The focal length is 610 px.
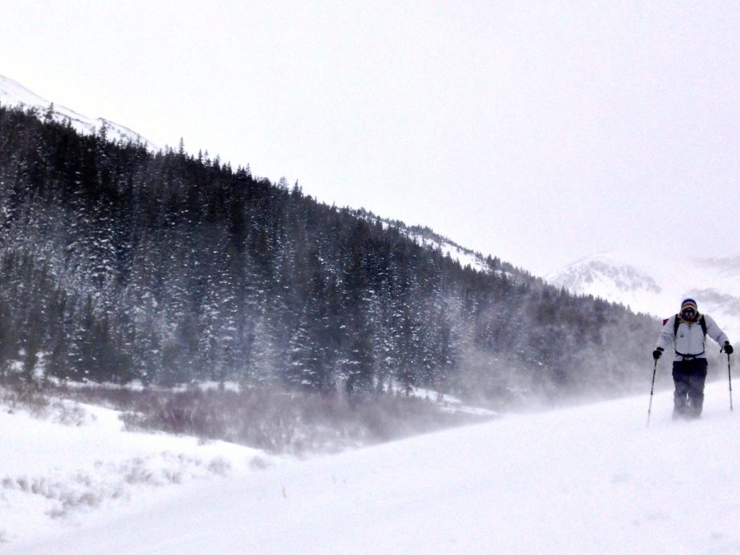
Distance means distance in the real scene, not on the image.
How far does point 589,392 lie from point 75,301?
63.2m

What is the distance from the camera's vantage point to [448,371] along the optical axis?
73624mm

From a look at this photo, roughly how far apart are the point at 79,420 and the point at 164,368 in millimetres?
33136

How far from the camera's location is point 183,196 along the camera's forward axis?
2507 inches

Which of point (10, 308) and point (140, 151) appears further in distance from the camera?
point (140, 151)

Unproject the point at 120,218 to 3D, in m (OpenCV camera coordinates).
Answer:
(-25.56, -5.96, 60.11)

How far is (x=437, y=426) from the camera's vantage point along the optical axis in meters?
41.4

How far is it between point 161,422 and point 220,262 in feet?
123

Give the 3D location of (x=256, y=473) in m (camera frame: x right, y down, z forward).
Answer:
(-2.91, 4.93, 15.66)

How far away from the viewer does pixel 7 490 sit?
12.2m

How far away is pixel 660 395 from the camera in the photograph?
552 inches

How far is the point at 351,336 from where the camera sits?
6245 cm

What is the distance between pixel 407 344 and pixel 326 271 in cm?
1236

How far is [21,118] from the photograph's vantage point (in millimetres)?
64547

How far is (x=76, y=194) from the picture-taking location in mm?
57193

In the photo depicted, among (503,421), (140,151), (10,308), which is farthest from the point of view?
(140,151)

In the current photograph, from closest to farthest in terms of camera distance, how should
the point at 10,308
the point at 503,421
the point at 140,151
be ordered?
the point at 503,421 < the point at 10,308 < the point at 140,151

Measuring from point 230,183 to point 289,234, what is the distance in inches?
410

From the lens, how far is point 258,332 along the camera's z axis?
56.1 metres

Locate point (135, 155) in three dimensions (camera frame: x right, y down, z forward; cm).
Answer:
(-2868, -1492, 7150)

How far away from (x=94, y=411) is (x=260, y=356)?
35727mm

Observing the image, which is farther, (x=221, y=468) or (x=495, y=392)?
(x=495, y=392)
